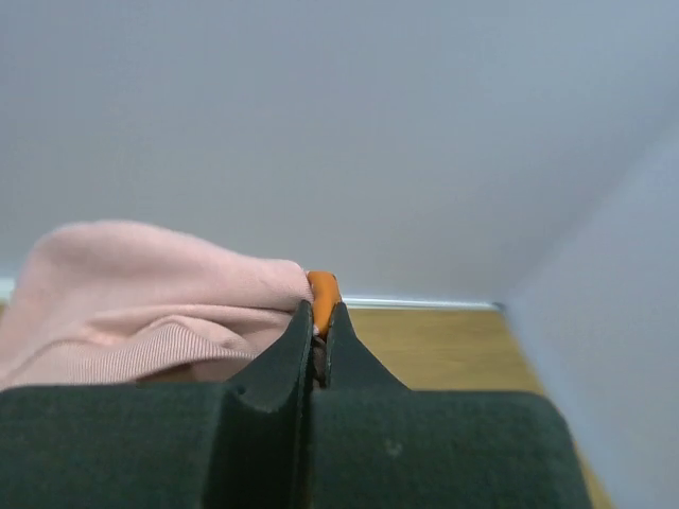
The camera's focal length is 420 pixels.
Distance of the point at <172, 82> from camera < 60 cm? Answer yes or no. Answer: yes
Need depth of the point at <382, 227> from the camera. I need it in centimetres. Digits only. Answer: 74.6
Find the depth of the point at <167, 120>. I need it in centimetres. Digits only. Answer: 49.0
